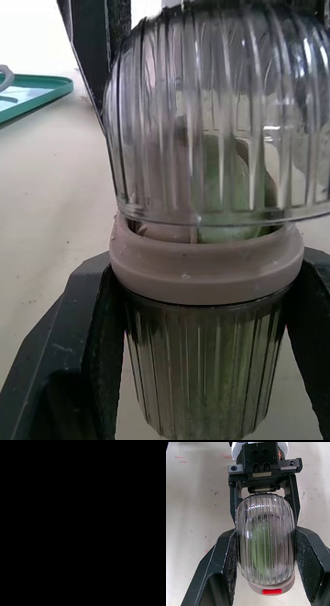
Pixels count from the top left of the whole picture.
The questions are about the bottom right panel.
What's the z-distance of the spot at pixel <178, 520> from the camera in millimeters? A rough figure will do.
About 226 millimetres.
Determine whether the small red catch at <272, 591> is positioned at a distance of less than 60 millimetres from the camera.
no
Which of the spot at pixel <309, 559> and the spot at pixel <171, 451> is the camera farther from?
The spot at pixel <171, 451> is deeper.
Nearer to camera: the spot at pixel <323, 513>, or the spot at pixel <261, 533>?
Closer: the spot at pixel <261, 533>
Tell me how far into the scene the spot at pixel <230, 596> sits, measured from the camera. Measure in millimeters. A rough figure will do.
Around 69 millimetres.
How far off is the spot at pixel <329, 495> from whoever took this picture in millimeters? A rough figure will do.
The depth is 201 millimetres.
